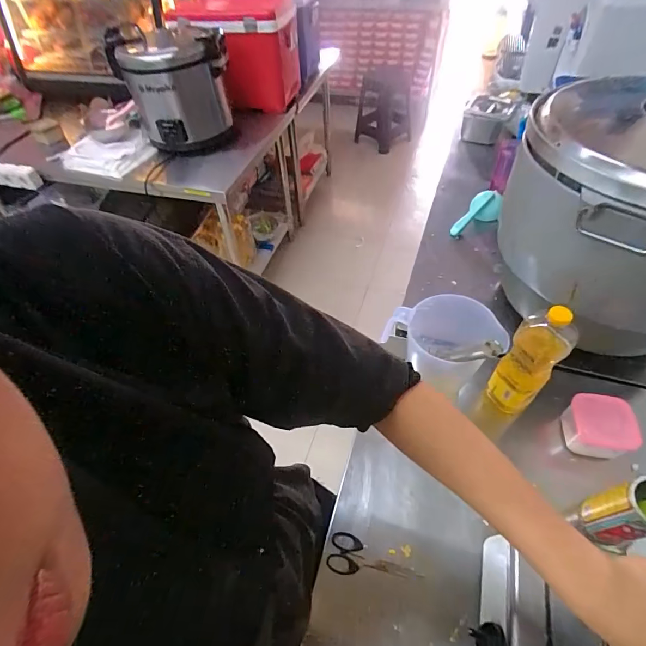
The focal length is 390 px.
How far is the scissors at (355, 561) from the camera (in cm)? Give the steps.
Opposite edges: (339, 531), (420, 578)
Physical size parallel to the image plane: about 14.9 cm
Size in pixels = sqrt((420 - 339)^2 + (578 - 531)^2) = 94 px
Distance = focal length * physical size / size in pixels = 390 * 14.9 / 94 = 61.8 cm
